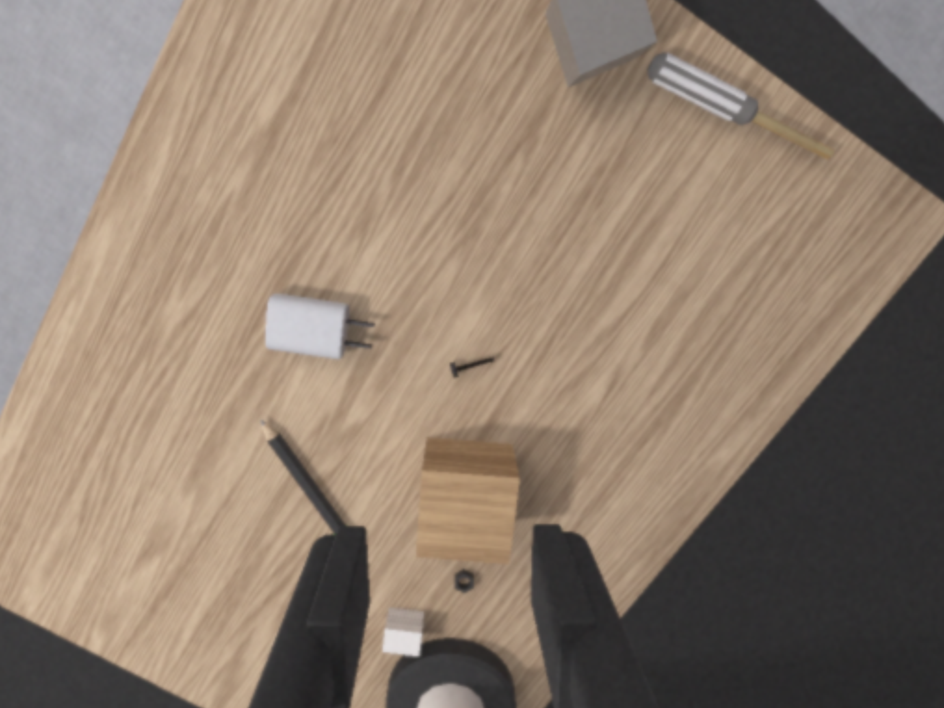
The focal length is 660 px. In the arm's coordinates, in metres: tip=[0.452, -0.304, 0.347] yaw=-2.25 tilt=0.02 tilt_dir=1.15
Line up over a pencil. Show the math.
Pencil: pixel (301, 478)
Spot straight below the gripper: (456, 340)
Offset right in the picture ~ -0.098 m
Offset up in the picture ~ -0.084 m
Picture right, in the arm's axes = (cos(yaw), sin(yaw)) = (cos(-2.25), sin(-2.25)) = (-0.628, -0.778)
Picture up, in the arm's axes = (-sin(yaw), cos(yaw)) = (0.778, -0.628)
Move = offset right * picture right + offset up * picture up = -0.098 * (-0.628, -0.778) + (-0.084) * (0.778, -0.628) = (-0.004, 0.129) m
Target = tip + move = (0.452, -0.304) + (-0.004, 0.129) = (0.448, -0.175) m
Length of the move = sqrt((-0.004)**2 + 0.129**2) = 0.129 m
Lined up already (within 0.02 m)? 0.129 >= 0.02, so no
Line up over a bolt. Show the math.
Bolt: pixel (469, 365)
Spot straight below the gripper: (456, 340)
Offset right in the picture ~ 0.007 m
Offset up in the picture ~ -0.014 m
Picture right, in the arm's axes = (cos(yaw), sin(yaw)) = (cos(-2.25), sin(-2.25)) = (-0.628, -0.778)
Picture up, in the arm's axes = (-sin(yaw), cos(yaw)) = (0.778, -0.628)
Move = offset right * picture right + offset up * picture up = 0.007 * (-0.628, -0.778) + (-0.014) * (0.778, -0.628) = (-0.015, 0.003) m
Target = tip + move = (0.452, -0.304) + (-0.015, 0.003) = (0.437, -0.301) m
Length of the move = sqrt((-0.015)**2 + 0.003**2) = 0.015 m
Lined up already (within 0.02 m)? 0.015 < 0.02, so yes
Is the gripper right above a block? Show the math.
Block: pixel (467, 500)
Spot straight below the gripper: (456, 340)
Offset right in the picture ~ 0.005 m
Offset up in the picture ~ -0.079 m
Picture right, in the arm's axes = (cos(yaw), sin(yaw)) = (cos(-2.25), sin(-2.25)) = (-0.628, -0.778)
Picture up, in the arm's axes = (-sin(yaw), cos(yaw)) = (0.778, -0.628)
Move = offset right * picture right + offset up * picture up = 0.005 * (-0.628, -0.778) + (-0.079) * (0.778, -0.628) = (-0.065, 0.046) m
Target = tip + move = (0.452, -0.304) + (-0.065, 0.046) = (0.387, -0.258) m
Length of the move = sqrt((-0.065)**2 + 0.046**2) = 0.080 m
Lined up (within 0.02 m)? 0.080 >= 0.02, so no
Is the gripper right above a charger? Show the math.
Charger: pixel (309, 326)
Spot straight below the gripper: (456, 340)
Offset right in the picture ~ -0.083 m
Offset up in the picture ~ 0.014 m
Picture right, in the arm's axes = (cos(yaw), sin(yaw)) = (cos(-2.25), sin(-2.25)) = (-0.628, -0.778)
Picture up, in the arm's axes = (-sin(yaw), cos(yaw)) = (0.778, -0.628)
Move = offset right * picture right + offset up * picture up = -0.083 * (-0.628, -0.778) + 0.014 * (0.778, -0.628) = (0.063, 0.056) m
Target = tip + move = (0.452, -0.304) + (0.063, 0.056) = (0.515, -0.248) m
Length of the move = sqrt(0.063**2 + 0.056**2) = 0.084 m
Lined up (within 0.02 m)? 0.084 >= 0.02, so no
